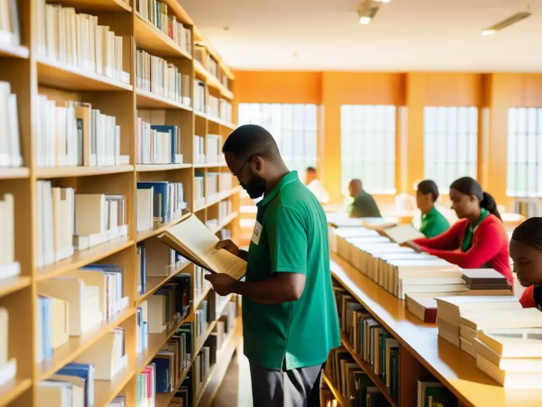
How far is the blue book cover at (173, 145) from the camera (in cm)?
385.4
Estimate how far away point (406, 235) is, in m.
5.01
